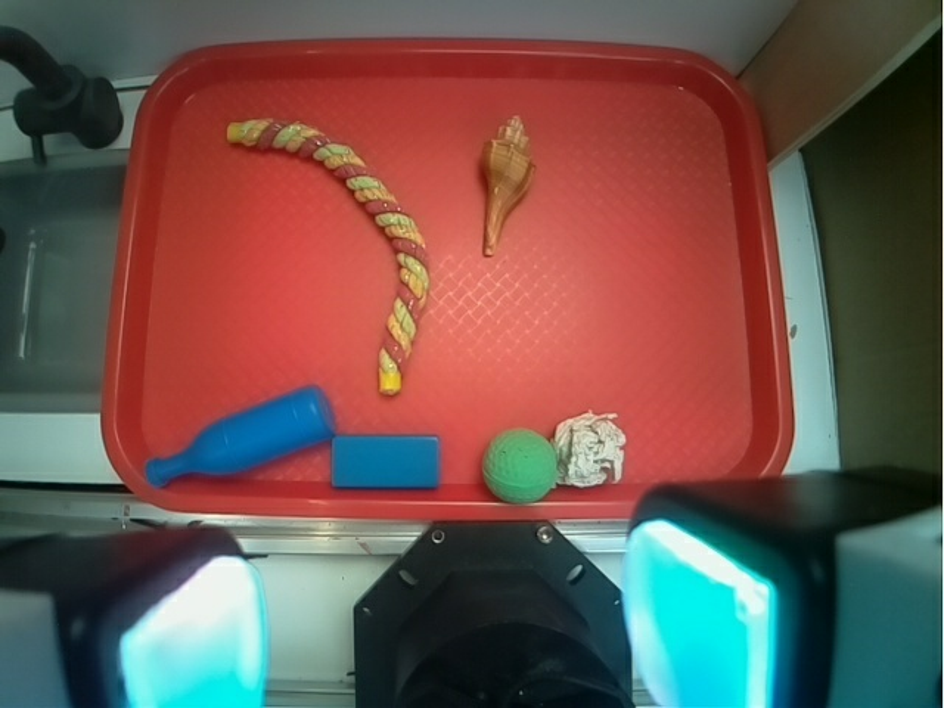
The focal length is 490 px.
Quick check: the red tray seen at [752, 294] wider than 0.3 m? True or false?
True.
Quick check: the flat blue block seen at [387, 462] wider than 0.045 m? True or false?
False.
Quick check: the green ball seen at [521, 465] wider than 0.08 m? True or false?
False.
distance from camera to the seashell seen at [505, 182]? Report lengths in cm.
Depth: 30 cm.
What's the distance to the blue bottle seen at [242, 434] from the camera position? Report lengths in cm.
Approximately 26 cm.
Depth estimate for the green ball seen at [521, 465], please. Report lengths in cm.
27 cm.
